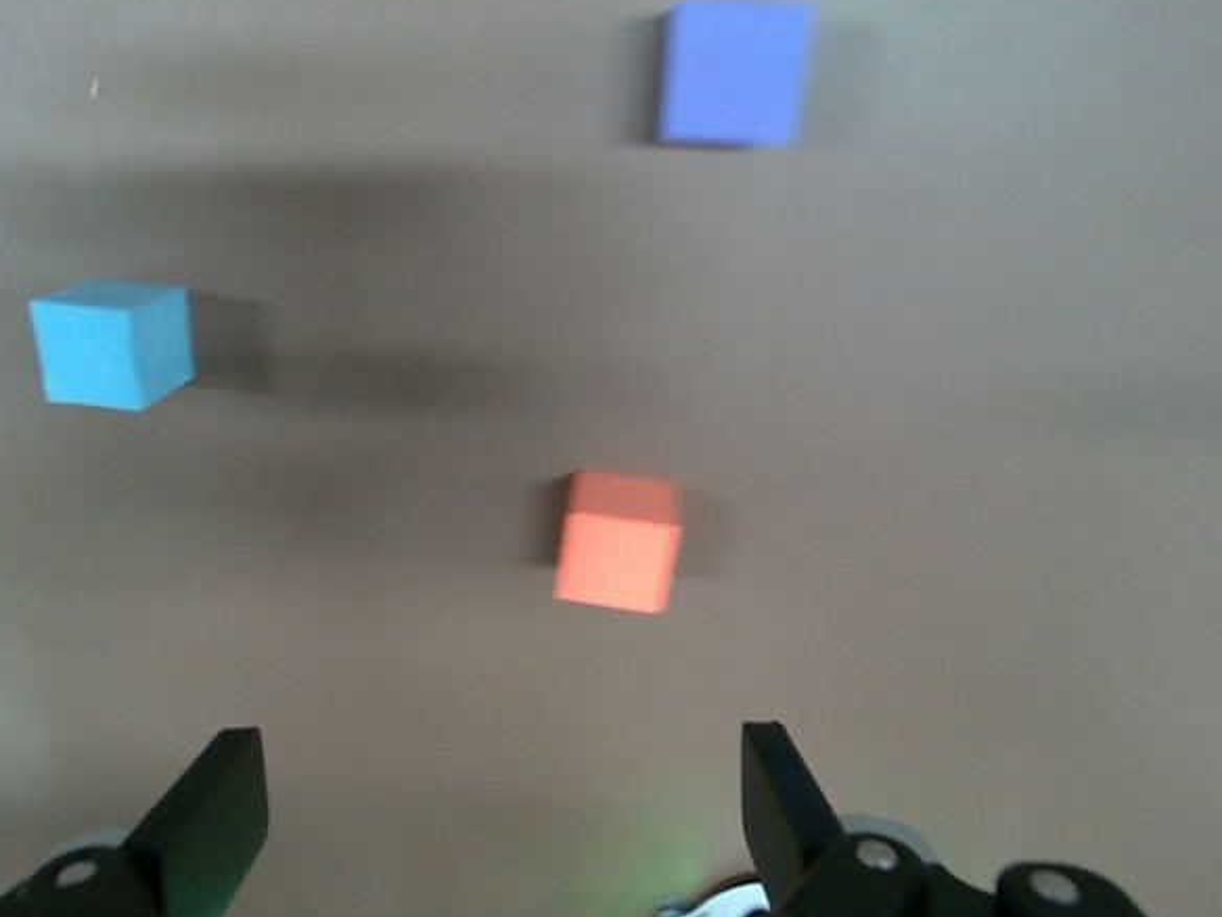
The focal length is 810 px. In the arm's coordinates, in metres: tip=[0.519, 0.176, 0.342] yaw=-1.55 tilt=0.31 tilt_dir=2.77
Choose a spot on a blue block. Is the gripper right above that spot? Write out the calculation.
Blue block: pixel (114, 340)
Where the gripper would land: (602, 319)
Offset right in the picture ≈ -0.265 m
Offset up in the picture ≈ 0.000 m
Picture right, in the arm's axes = (cos(yaw), sin(yaw)) = (cos(-1.55), sin(-1.55)) = (0.021, -1.000)
Picture up, in the arm's axes = (-sin(yaw), cos(yaw)) = (1.000, 0.021)
Move = offset right × picture right + offset up × picture up = -0.265 × (0.021, -1.000) + 0.000 × (1.000, 0.021) = (-0.006, 0.265) m
Target = tip + move = (0.519, 0.176) + (-0.006, 0.265) = (0.513, 0.441) m
Length of the move = √((-0.006)² + 0.265²) = 0.265 m
Lined up (within 0.02 m)? 0.265 ≥ 0.02, so no
